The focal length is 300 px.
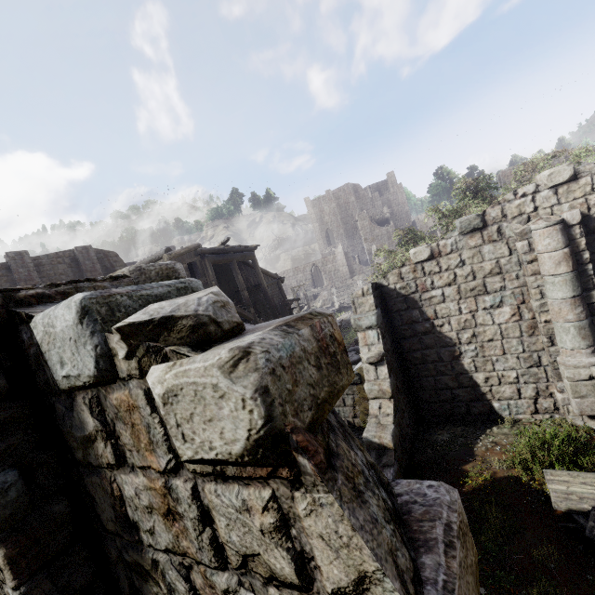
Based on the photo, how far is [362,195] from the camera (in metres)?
64.5

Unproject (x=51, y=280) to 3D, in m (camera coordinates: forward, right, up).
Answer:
(23.81, -19.68, 1.38)

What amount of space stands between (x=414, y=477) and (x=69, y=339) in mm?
8638

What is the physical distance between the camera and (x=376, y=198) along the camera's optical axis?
6366 centimetres

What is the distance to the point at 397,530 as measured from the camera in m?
1.21

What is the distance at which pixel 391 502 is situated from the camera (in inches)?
54.6

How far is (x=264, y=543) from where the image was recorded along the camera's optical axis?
1.20 meters

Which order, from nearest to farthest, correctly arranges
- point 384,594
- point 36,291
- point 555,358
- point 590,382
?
point 384,594, point 36,291, point 590,382, point 555,358

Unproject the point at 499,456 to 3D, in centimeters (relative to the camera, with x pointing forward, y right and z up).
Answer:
(778, 529, -417)

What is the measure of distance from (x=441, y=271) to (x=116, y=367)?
31.1 ft

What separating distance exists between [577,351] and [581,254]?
2461mm

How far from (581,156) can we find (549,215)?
20.7 ft

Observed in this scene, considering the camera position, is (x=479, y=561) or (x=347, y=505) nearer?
(x=347, y=505)

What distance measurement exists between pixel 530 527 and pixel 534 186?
781 cm

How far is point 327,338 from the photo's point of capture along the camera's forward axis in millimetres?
1466

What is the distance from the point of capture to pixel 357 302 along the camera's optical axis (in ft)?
31.4

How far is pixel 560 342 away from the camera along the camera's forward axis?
309 inches

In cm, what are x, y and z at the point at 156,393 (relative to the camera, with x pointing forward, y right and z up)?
(124, -59, -40)

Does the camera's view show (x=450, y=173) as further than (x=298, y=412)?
Yes

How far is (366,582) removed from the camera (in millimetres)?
994

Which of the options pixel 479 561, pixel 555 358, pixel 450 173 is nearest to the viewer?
pixel 479 561

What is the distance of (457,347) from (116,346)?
10096mm

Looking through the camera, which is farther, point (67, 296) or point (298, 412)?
point (67, 296)
